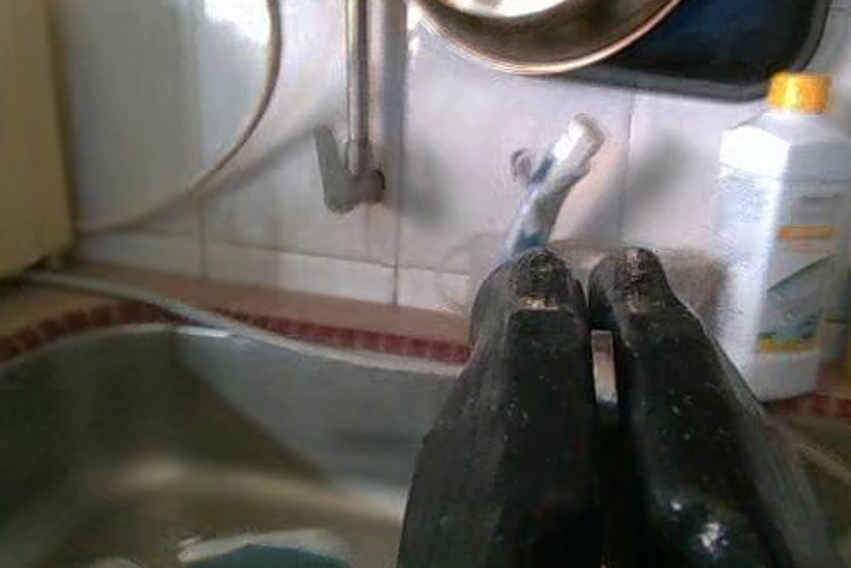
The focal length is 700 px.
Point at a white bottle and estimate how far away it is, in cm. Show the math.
Pixel: (786, 162)
Edges: (715, 230), (839, 241)
Span in the image = √((839 - 715)² + (241 - 230)²) = 124 px
Physical span ≈ 8.0 cm
Depth = focal length · physical span / span in the image = 700 · 8.0 / 124 = 45.2 cm
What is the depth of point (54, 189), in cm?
59.4
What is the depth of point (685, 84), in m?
0.507
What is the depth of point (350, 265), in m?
0.610
